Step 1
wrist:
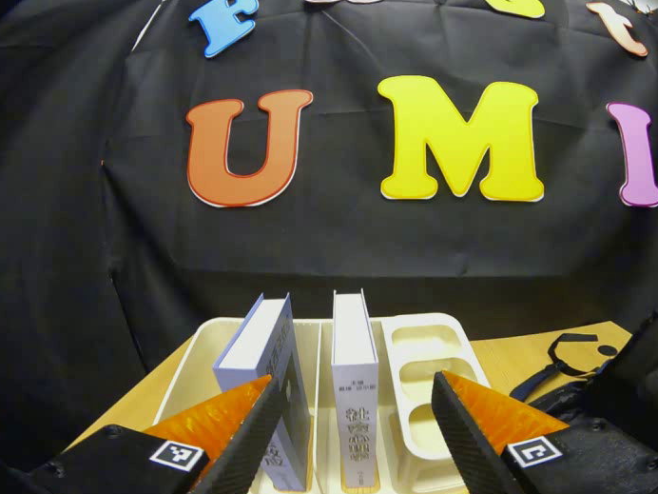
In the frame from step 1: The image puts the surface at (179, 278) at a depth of 65 cm.
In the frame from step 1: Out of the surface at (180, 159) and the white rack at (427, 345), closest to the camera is the white rack at (427, 345).
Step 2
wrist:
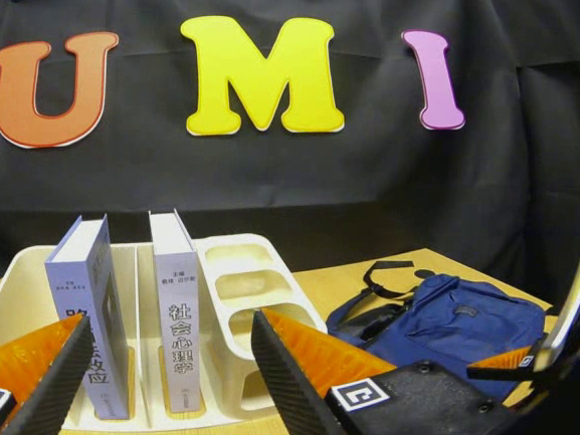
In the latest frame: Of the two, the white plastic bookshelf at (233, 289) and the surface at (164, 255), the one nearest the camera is the surface at (164, 255).
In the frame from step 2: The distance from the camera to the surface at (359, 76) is 65 cm.
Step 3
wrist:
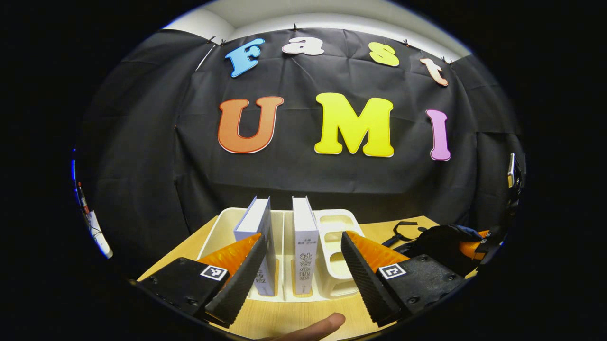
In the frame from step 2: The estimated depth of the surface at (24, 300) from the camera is 27 cm.
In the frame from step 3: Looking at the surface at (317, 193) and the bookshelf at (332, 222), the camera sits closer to the bookshelf at (332, 222).
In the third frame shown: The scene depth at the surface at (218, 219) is 30 cm.
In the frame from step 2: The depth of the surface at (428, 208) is 80 cm.
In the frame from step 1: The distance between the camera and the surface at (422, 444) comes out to 21 cm.
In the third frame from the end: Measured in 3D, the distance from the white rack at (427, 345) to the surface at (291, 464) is 22 cm.
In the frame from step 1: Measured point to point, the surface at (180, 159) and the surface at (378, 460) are 74 cm apart.
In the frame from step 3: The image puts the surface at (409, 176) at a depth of 56 cm.
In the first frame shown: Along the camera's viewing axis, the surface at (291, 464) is 22 cm out.
